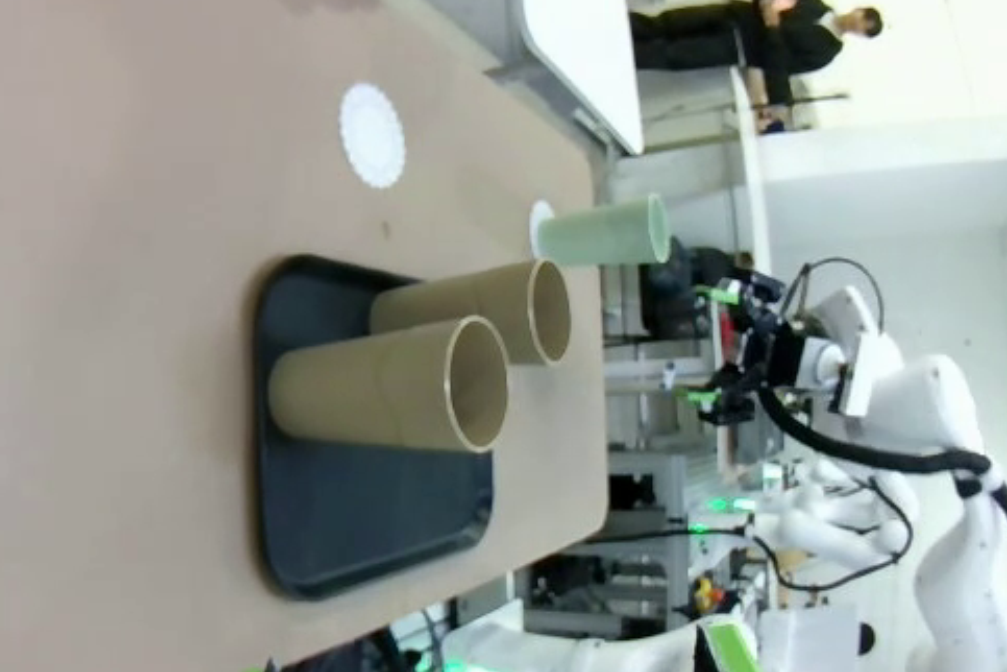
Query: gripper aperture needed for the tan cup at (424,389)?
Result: Close to 2.8 in.
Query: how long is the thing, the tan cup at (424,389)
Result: 6.7 in or so.
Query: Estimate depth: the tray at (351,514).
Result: Around 24.0 in.
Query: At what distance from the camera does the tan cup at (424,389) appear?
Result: Looks like 17.9 in.
